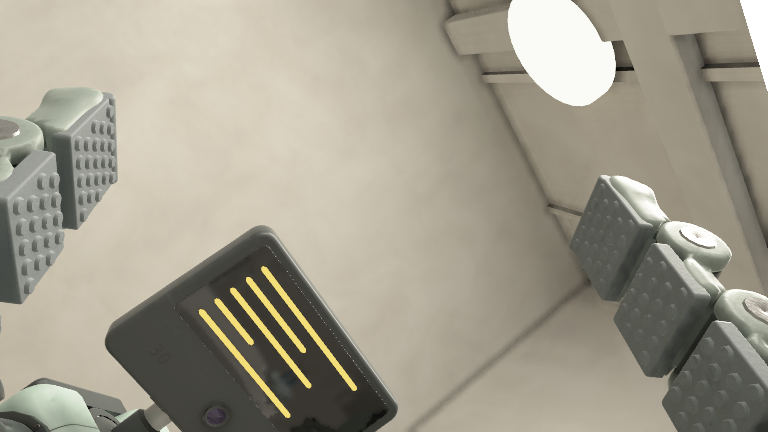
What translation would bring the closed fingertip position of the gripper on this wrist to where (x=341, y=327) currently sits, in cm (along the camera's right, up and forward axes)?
(-3.8, -12.4, 46.5)

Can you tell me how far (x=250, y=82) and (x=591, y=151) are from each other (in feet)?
4.525

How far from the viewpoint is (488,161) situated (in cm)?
283.2

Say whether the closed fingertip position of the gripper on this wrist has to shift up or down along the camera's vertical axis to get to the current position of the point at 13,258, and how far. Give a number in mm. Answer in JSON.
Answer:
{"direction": "down", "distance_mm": 17}

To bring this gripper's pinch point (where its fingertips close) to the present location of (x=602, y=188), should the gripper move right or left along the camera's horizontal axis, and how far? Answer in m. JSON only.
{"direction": "right", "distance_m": 0.059}

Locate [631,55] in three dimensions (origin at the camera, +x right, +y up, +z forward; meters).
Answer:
(0.723, 0.469, 1.762)

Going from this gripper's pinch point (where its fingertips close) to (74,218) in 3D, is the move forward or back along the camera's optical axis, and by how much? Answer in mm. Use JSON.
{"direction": "back", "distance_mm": 25}

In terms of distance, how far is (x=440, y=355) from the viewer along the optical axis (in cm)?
295.0

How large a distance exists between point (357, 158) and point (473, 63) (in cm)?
68.4

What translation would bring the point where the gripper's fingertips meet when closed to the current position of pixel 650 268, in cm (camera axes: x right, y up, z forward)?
(6.1, -2.1, -2.3)

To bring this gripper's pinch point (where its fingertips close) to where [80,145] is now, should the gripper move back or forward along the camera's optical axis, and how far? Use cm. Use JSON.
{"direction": "back", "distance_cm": 3.1}

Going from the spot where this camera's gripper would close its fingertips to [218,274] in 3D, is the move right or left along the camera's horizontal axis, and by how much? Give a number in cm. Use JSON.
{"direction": "left", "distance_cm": 14.9}

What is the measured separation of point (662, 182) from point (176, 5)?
6.152ft

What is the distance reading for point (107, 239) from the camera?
2289mm

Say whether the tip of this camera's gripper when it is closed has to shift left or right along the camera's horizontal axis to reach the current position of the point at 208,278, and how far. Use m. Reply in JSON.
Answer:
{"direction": "left", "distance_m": 0.158}

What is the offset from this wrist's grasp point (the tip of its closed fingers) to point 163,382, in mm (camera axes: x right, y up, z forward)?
(-205, -168, 424)

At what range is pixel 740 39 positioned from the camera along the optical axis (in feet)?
4.992

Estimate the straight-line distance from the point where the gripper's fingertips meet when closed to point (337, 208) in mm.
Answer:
2462

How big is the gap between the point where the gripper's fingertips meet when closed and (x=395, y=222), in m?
2.570

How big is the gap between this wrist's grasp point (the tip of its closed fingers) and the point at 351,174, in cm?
245.6
